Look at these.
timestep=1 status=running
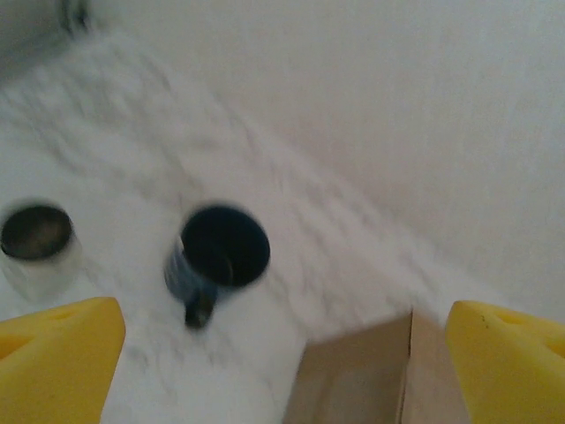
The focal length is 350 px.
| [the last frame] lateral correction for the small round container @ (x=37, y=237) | Left. |
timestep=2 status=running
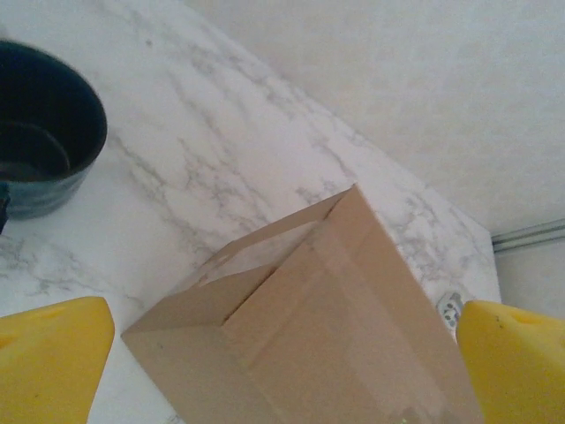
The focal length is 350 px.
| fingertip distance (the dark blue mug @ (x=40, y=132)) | 26.6cm. |
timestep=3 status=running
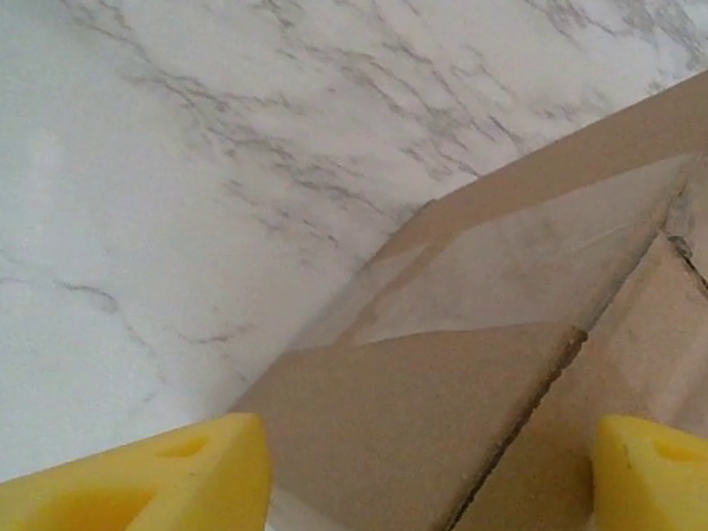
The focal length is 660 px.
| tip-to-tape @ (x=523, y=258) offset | 1.9cm right; 0.4cm up; 4.8cm forward. |
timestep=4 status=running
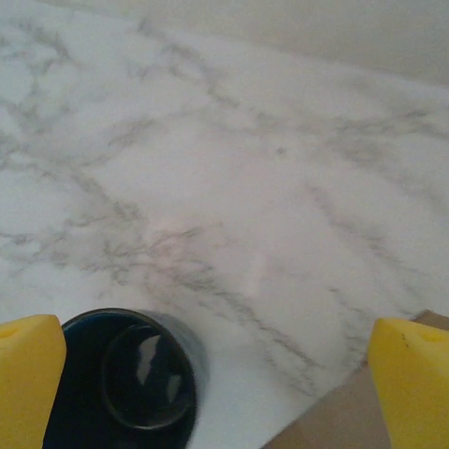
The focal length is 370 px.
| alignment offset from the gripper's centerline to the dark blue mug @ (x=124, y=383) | 6.5cm left; 15.2cm down. |
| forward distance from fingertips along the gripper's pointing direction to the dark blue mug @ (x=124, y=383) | 9.8cm. |
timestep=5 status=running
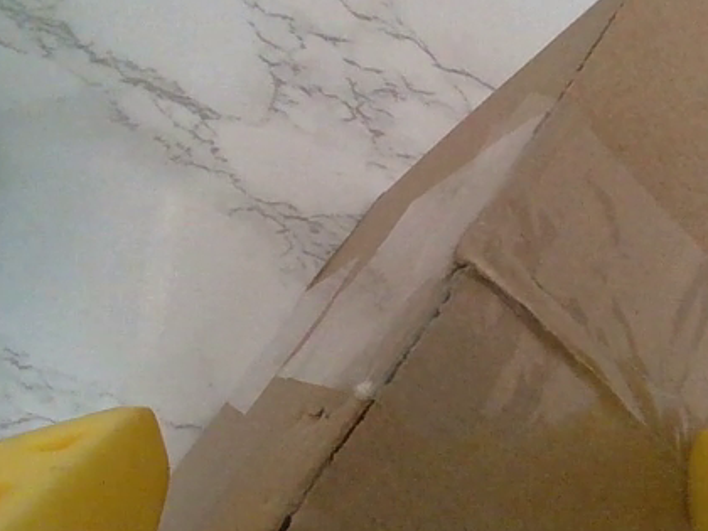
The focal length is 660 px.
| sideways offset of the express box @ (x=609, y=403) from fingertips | 2.5cm right. |
